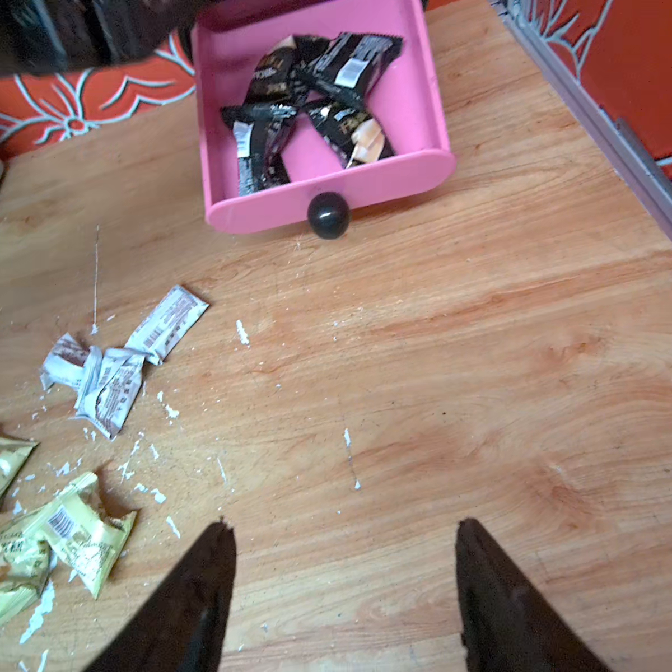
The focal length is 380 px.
Laterally, the black knob at (329, 211) lies away from the gripper tips by 1.1 cm left.
The approach-axis offset between the TCP and the black cookie packet at (344, 124) is 22.9 cm.
Depth-wise, along the approach, the black knob at (329, 211) lies in front of the fingers by 19.5 cm.
The in-plane displacement between the gripper axis and the black cookie packet at (344, 124) amounts to 0.1 cm left and 8.9 cm up.
To face the black knob at (329, 211) head-on, the arm should shift in its camera frame up.
